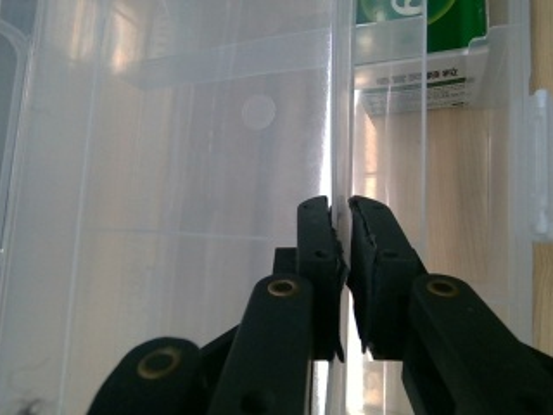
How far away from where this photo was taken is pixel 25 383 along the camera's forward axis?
0.233m

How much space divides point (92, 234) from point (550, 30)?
32.3cm

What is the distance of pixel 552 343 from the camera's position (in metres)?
0.217

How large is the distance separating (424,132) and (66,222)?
24.2 cm

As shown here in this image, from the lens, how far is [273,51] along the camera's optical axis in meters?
0.196

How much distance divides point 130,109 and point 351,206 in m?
0.171

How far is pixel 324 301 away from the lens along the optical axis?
8.1 cm

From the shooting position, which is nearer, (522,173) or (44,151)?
(522,173)

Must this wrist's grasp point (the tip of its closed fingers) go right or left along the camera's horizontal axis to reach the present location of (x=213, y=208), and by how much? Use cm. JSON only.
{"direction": "left", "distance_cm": 5.0}

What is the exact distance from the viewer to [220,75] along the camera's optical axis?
0.209m

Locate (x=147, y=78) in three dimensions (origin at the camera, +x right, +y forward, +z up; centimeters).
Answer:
(-7.7, 23.0, 7.7)

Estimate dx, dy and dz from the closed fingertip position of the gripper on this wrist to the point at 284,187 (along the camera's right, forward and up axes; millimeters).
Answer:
(-13, 73, 17)

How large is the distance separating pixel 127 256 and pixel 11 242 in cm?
7.9

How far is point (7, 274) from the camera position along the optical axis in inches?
9.46

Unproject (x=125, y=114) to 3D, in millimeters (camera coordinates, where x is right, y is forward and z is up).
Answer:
(-91, 233, 56)

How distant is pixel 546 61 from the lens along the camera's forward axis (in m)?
0.235

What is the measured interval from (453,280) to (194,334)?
0.529 ft

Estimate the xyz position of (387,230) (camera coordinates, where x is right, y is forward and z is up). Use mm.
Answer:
(27, 89, -6)

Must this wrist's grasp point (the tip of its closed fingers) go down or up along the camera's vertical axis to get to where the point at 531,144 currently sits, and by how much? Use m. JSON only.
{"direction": "up", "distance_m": 0.034}

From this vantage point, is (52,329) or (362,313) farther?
(52,329)

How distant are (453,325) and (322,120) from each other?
135mm

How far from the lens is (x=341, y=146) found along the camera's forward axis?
0.139m

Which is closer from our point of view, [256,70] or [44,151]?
[256,70]

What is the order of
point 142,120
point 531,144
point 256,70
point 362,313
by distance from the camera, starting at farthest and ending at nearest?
point 142,120 → point 256,70 → point 531,144 → point 362,313

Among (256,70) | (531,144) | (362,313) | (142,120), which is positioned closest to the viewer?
(362,313)

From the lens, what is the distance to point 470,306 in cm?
6.4

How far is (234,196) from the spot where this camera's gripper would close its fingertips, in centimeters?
9.5
